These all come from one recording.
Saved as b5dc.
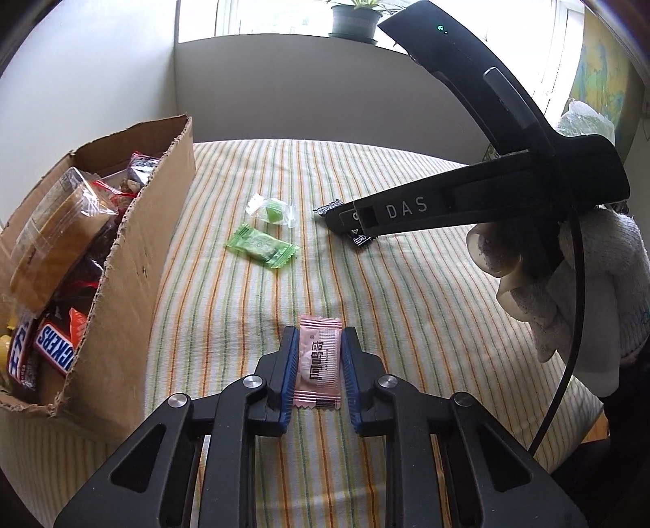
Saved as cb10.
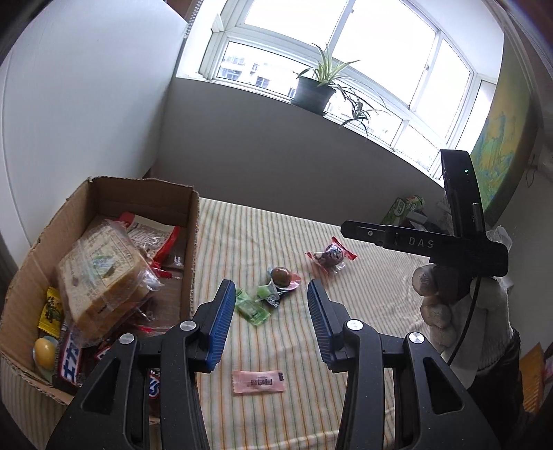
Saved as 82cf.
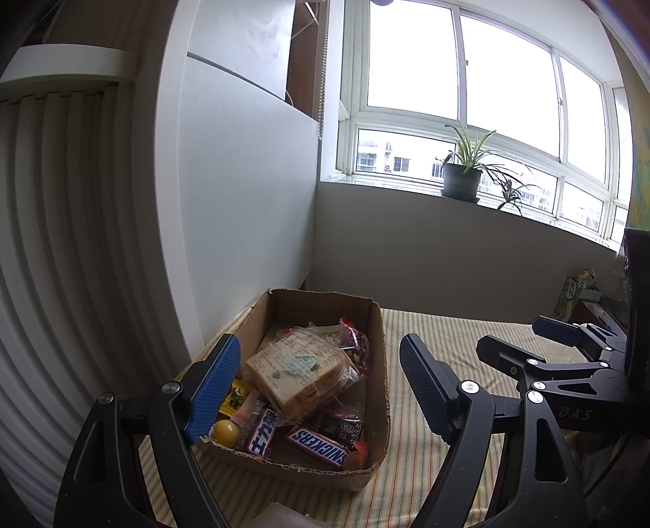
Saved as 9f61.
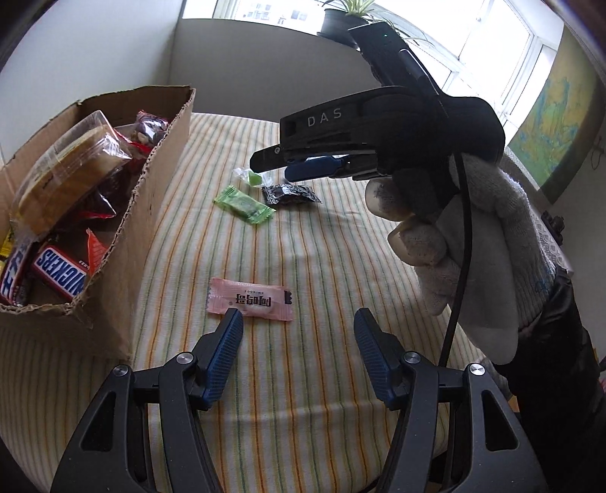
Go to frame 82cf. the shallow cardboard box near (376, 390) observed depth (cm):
22.9
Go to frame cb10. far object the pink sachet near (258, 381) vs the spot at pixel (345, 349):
pink sachet near (258, 381)
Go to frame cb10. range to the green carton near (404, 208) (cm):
89.7
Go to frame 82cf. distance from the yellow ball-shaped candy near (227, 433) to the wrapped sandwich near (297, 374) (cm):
9.1
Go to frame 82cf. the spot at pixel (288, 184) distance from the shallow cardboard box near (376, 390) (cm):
47.2
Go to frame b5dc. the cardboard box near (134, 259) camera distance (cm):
9.0
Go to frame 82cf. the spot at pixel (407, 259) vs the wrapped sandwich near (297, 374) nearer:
wrapped sandwich near (297, 374)
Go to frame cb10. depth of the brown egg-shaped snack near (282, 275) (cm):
25.4
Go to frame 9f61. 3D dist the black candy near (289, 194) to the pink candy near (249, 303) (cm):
10.6
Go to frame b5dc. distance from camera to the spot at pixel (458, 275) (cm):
17.1
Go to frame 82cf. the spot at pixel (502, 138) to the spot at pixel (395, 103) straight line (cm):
73.7
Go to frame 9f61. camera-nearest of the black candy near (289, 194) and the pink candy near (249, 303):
pink candy
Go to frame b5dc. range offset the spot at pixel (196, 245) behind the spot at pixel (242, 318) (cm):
3.2
